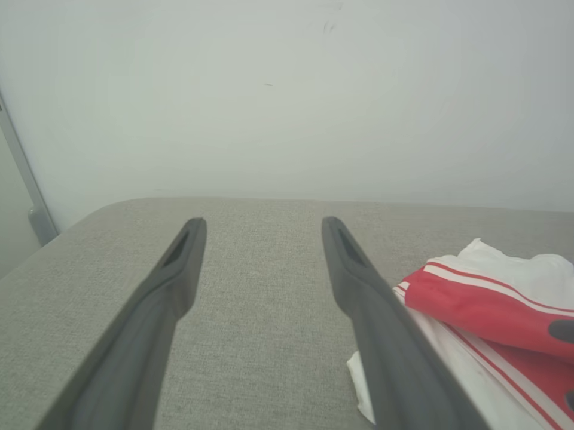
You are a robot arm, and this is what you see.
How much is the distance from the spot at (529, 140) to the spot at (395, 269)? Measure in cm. 45.9 cm
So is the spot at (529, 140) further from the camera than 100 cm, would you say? No
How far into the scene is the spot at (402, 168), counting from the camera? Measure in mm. 598 mm
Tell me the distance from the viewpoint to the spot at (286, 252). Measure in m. 0.339 m
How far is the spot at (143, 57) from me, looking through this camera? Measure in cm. 53.4 cm
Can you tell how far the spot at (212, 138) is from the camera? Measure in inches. 23.7 in
